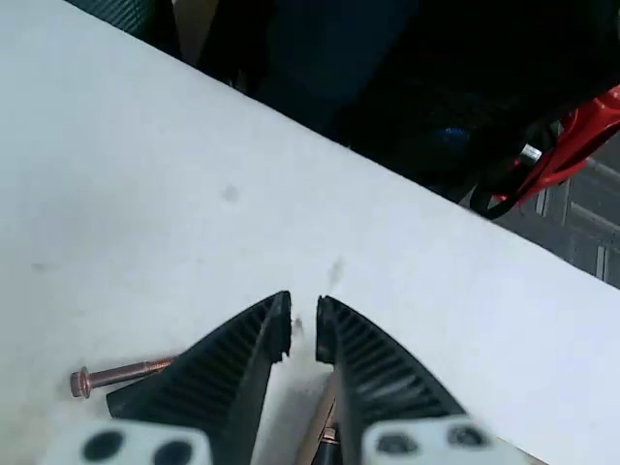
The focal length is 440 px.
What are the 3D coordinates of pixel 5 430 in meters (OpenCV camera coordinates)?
(-0.189, 0.119, 0.260)

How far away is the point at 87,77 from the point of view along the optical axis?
36.0cm

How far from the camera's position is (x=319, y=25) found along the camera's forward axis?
38.1cm

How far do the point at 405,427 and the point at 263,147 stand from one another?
324mm

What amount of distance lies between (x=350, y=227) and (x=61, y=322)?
22.1 cm

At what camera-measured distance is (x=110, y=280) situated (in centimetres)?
30.7

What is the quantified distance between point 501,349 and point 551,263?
10.6cm

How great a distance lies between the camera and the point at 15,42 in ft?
1.168

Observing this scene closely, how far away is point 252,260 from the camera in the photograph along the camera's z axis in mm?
337

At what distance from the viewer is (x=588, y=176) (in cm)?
155.5

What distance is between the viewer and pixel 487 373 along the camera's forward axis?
0.353 meters

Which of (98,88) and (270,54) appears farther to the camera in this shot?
(270,54)

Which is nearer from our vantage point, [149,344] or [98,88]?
[149,344]

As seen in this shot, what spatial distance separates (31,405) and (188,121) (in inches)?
9.17

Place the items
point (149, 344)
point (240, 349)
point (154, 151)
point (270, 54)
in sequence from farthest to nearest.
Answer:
1. point (270, 54)
2. point (154, 151)
3. point (149, 344)
4. point (240, 349)

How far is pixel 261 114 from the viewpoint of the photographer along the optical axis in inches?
15.26

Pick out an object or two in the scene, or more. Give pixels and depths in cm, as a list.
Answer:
- bolt (122,376): 27.5 cm

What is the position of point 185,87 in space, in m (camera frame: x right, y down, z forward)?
(-0.116, -0.126, 0.379)
